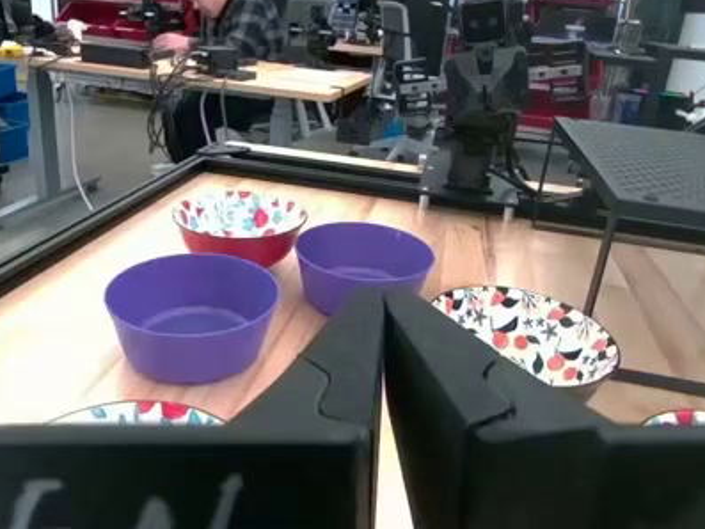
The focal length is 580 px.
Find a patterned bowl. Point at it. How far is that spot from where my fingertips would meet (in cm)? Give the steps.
Where the fingertips would meet: pixel (385, 316), depth ≈ 11.0 cm
Patterned bowl: pixel (542, 334), depth ≈ 40.8 cm
Ahead = object depth - fingertip depth = 40.8 - 11.0 = 29.8 cm
Right of the fingertips ≈ 14.0 cm
Down from the fingertips ≈ 6.6 cm
Distance = sqrt(ahead^2 + right^2 + down^2) = sqrt(29.8^2 + 14.0^2 + 6.6^2) = 33.6 cm
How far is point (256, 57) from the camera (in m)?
2.400
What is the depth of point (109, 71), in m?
2.051
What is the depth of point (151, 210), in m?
0.658
